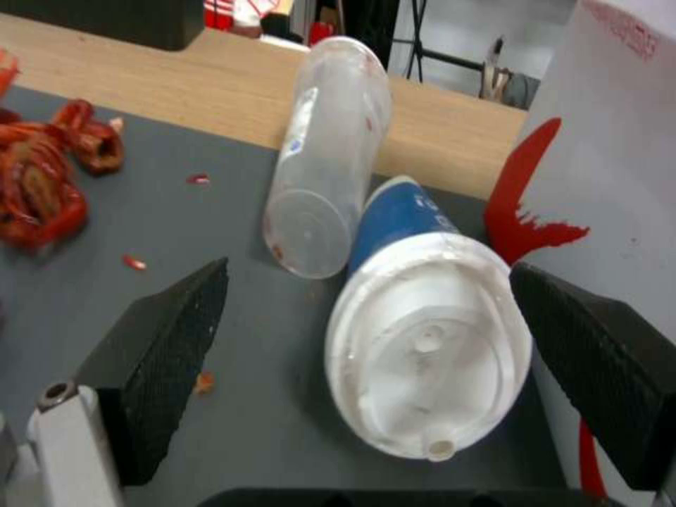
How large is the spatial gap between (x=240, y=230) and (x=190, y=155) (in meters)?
0.092

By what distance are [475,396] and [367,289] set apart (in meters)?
0.059

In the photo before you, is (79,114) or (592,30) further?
(79,114)

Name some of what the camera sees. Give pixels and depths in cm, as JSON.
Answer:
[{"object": "blue cup", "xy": [422, 330], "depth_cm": 13.4}]

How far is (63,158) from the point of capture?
0.229 m

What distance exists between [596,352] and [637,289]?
73 millimetres

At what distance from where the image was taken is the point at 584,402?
8.8 centimetres

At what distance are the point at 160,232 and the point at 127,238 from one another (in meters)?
0.020

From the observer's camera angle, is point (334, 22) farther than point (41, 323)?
Yes

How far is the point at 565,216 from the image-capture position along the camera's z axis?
18.0cm

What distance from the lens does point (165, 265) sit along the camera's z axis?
0.732 ft

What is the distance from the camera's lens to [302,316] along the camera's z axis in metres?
0.218

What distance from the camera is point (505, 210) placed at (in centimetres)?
26.1

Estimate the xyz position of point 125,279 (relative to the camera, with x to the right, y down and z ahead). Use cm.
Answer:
(-13.2, 1.2, 21.1)

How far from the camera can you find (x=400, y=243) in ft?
0.449

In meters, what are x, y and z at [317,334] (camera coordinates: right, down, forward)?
(-0.014, 0.037, 0.212)

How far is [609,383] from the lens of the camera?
0.259ft
